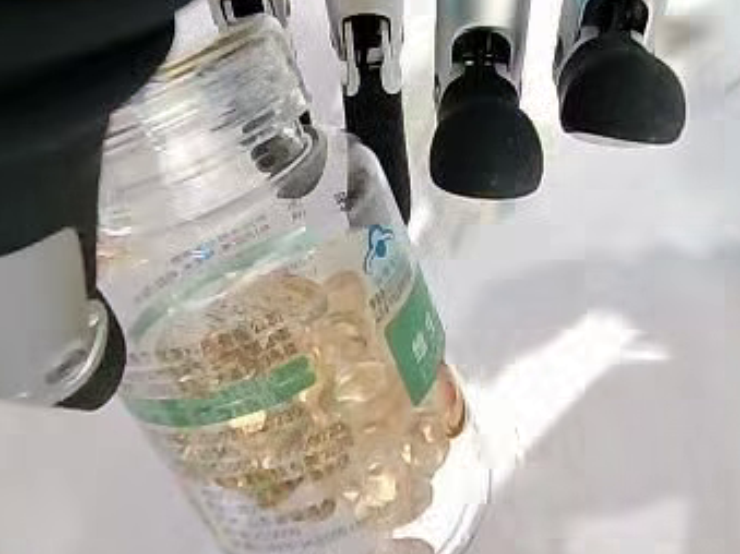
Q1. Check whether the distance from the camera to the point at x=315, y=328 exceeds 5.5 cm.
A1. yes

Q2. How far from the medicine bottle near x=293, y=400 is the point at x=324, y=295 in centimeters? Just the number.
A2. 1.4

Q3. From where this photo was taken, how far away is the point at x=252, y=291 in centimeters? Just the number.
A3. 8.4

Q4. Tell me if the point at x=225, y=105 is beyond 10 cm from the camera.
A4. no

